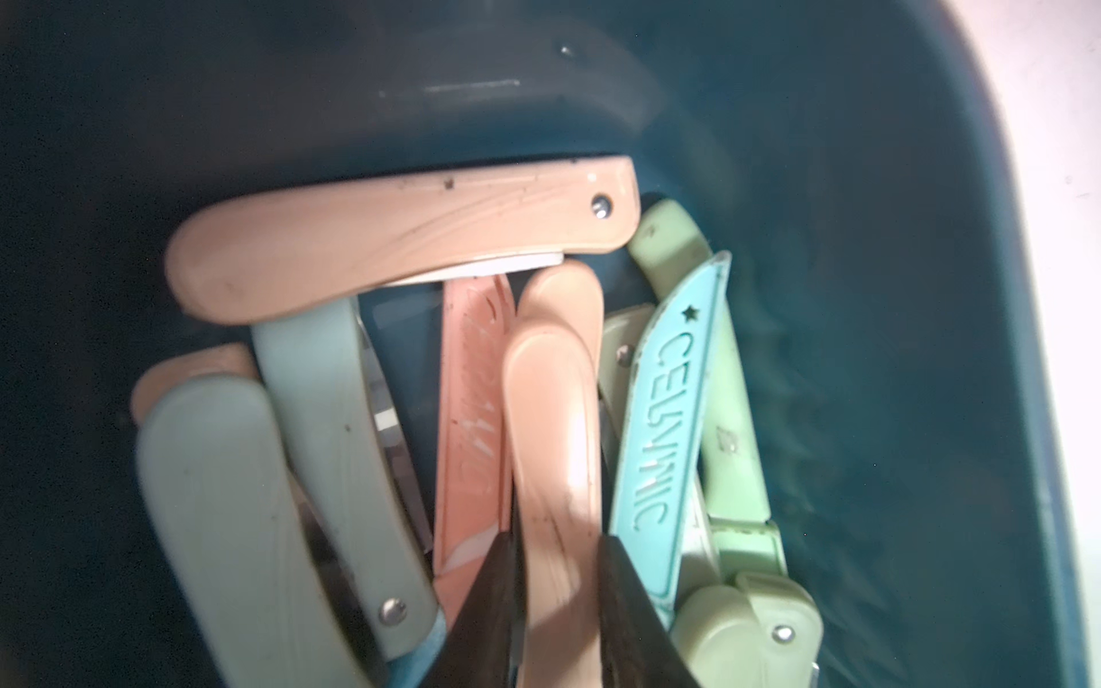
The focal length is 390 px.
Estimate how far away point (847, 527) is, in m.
0.10
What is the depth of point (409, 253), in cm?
8.1
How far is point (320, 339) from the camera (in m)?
0.08
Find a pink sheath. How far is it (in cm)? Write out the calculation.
Location: (269, 254)
Edges: (167, 276), (635, 183)
Apparent span = √((635 − 167)² + (276 − 183)²) = 477 px
Real span ≈ 9.7 cm
Distance = focal length × real span ÷ apparent span = 390 × 9.7 ÷ 477 = 7.9 cm
